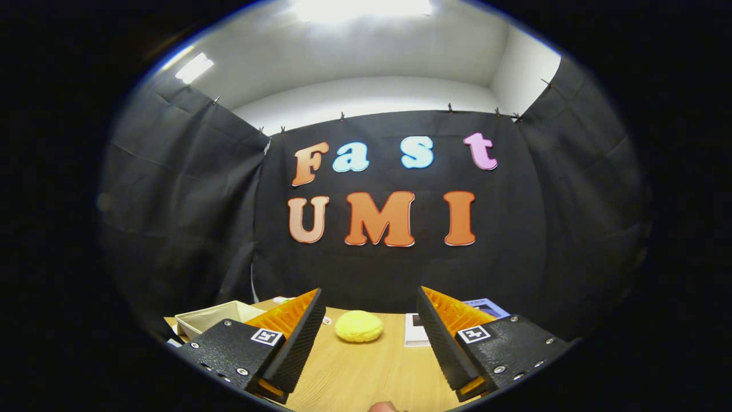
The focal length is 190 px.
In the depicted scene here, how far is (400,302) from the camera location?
0.831 meters

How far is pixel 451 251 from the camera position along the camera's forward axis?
2.717 feet

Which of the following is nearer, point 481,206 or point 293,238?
point 481,206

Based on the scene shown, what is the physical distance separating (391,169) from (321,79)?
7.177 ft

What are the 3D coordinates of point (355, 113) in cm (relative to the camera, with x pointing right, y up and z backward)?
(-12.4, 90.4, -128.2)

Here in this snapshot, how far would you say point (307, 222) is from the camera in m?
1.087

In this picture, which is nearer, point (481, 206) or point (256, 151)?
point (481, 206)

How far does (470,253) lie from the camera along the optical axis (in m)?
0.800

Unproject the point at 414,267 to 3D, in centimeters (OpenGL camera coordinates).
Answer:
(20.7, -30.0, -86.0)

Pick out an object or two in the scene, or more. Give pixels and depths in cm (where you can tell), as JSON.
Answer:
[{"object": "desk", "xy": [366, 372]}, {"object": "yellow puff", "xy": [358, 326], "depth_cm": 46.8}, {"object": "open-topped beige box", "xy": [214, 316]}]

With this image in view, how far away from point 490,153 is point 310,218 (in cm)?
115.9

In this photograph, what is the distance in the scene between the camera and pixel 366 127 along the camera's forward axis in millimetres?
1138

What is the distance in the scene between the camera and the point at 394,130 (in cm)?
107.2

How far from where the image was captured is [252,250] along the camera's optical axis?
3.553 feet

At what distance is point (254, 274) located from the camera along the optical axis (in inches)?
41.41

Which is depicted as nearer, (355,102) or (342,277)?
(342,277)

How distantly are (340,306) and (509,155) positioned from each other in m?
1.383

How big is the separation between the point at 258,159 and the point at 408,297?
152.0cm
